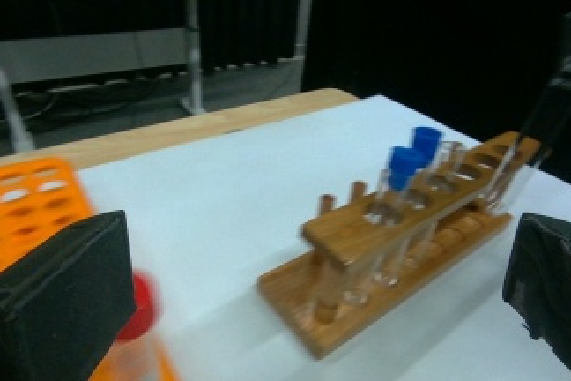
Question: What's the distance from my viewpoint to the wooden rack?
(A) 0.26 metres
(B) 0.15 metres
Answer: A

Question: how far apart the wooden rack seen at <305, 286> and the blue cap seen at <407, 159>
(A) 0.05 metres
(B) 0.11 metres
(C) 0.07 metres
Answer: B

